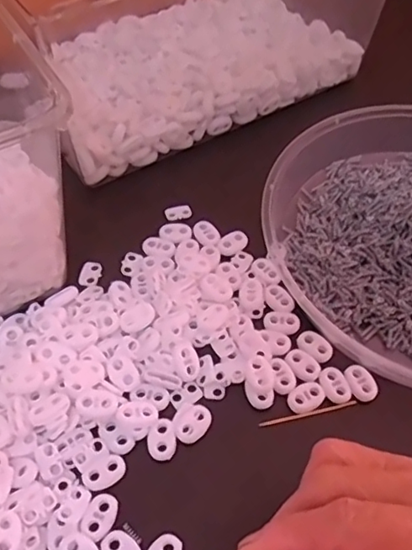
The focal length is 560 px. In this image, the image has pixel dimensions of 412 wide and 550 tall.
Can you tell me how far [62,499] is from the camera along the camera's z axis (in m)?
0.285

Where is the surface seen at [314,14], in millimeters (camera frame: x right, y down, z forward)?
(100, -239, 515)

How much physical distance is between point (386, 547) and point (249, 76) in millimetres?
357

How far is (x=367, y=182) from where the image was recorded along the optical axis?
1.348ft

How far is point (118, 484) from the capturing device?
0.292 m

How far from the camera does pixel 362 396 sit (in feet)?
1.055

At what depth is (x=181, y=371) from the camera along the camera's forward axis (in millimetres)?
322

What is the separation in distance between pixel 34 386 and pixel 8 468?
0.042 m

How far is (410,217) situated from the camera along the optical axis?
0.363m

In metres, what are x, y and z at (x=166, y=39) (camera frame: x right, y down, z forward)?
(-0.034, -0.203, 0.487)

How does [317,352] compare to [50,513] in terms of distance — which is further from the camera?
[317,352]

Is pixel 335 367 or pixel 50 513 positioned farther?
pixel 335 367

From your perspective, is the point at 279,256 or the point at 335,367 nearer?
the point at 335,367

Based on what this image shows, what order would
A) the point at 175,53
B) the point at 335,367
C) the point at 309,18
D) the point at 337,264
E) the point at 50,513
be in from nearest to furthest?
the point at 50,513, the point at 335,367, the point at 337,264, the point at 175,53, the point at 309,18

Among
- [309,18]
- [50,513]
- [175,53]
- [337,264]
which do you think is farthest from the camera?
[309,18]

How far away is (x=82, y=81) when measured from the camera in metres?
0.463

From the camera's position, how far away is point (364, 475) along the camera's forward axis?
0.728 ft

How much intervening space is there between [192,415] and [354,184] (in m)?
0.213

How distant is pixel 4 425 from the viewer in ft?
0.959

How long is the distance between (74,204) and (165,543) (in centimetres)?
23.9

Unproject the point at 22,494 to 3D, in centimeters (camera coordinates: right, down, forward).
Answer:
(-9.1, 10.9, 28.2)

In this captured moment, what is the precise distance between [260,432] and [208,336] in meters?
0.064

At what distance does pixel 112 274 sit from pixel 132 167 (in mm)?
99
